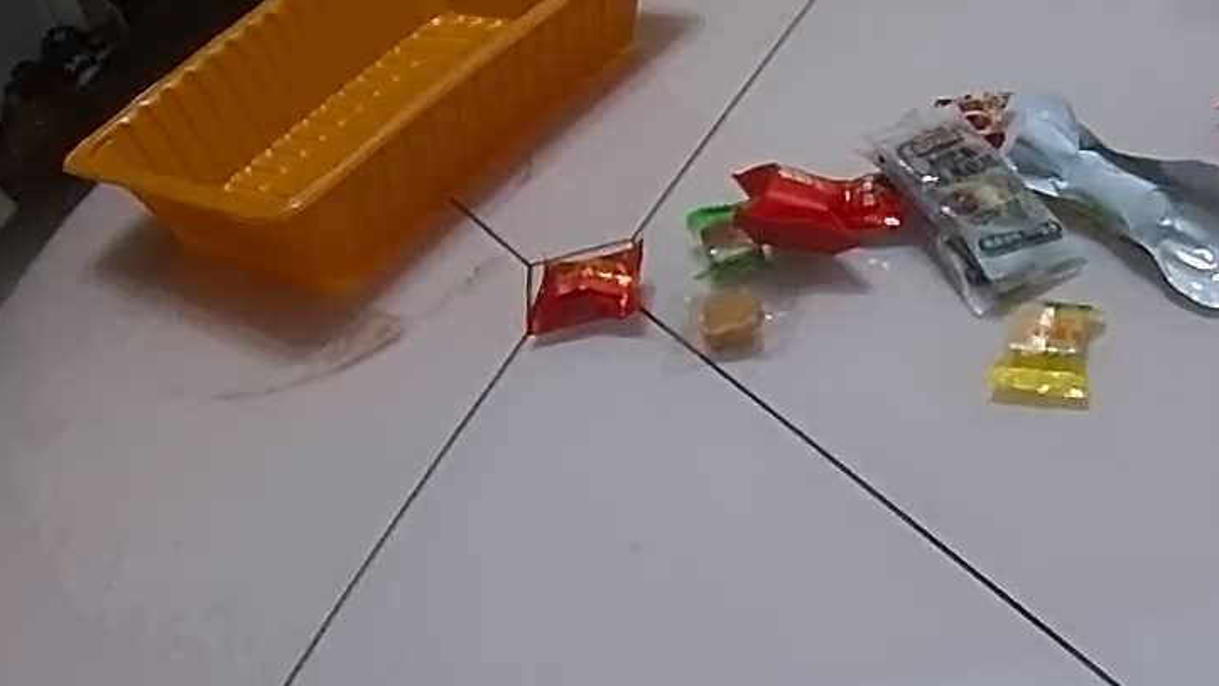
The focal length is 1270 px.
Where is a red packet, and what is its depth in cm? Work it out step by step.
Position in the image: (792, 210)
Endpoints: (744, 203), (906, 221)
Span in pixels = sqrt((906 - 744)^2 + (221 - 203)^2) = 163 px
Real span ≈ 6.3 cm
Depth = focal length * real span / span in pixels = 1270 * 6.3 / 163 = 49.1 cm
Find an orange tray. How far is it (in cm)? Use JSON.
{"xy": [304, 141], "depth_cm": 63.9}
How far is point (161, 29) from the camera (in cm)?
284.6
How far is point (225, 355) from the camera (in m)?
0.520
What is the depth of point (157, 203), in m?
0.517
